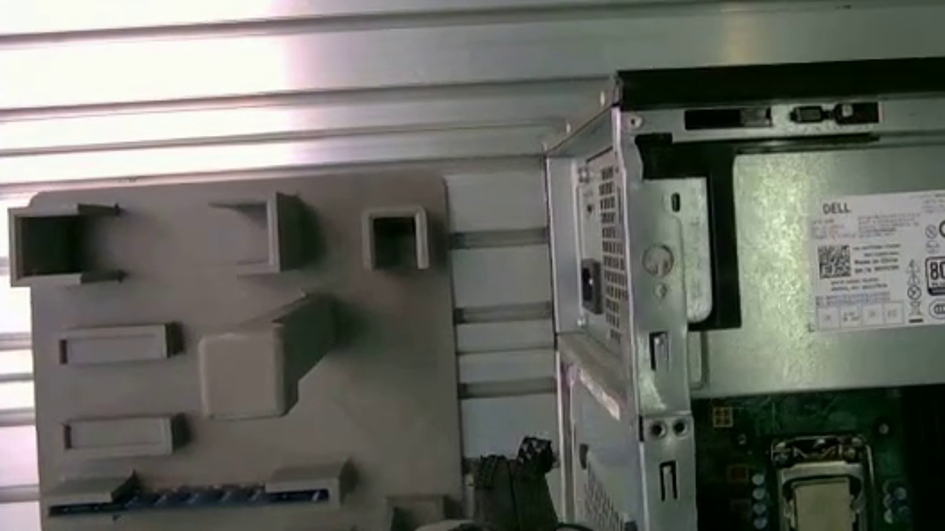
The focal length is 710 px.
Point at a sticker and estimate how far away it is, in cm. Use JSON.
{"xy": [902, 259], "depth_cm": 22.3}
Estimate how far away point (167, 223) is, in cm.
36.7
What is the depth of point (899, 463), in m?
0.363
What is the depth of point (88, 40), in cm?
37.7
